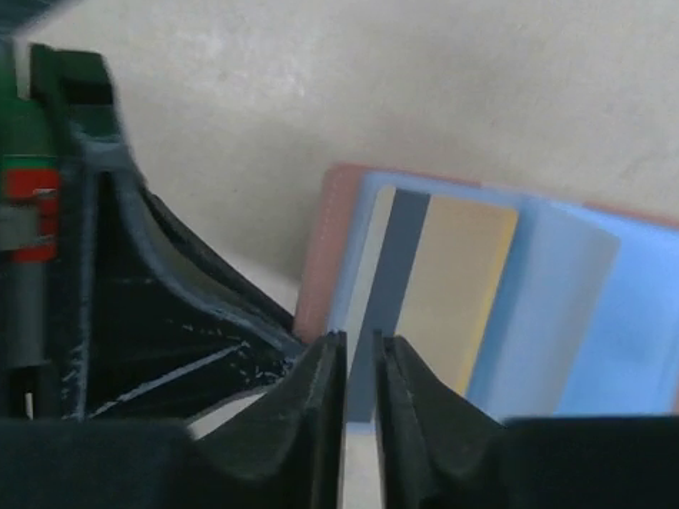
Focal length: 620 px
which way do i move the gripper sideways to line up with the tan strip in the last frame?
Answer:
right
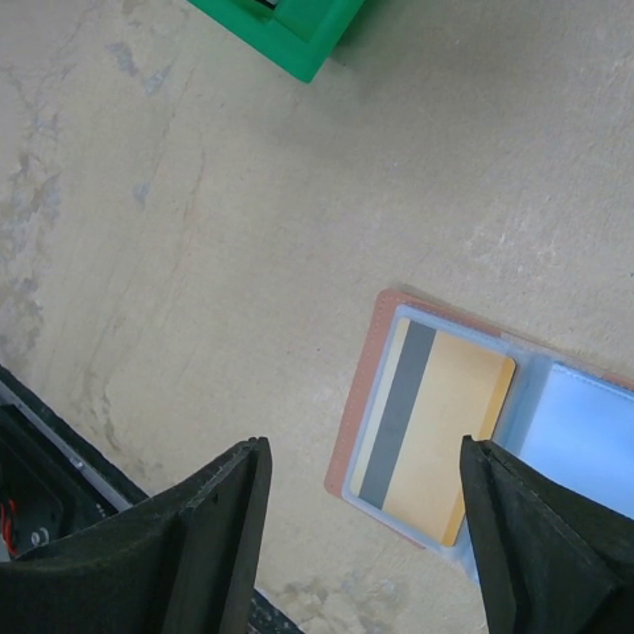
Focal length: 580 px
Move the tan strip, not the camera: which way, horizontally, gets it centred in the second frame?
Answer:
left
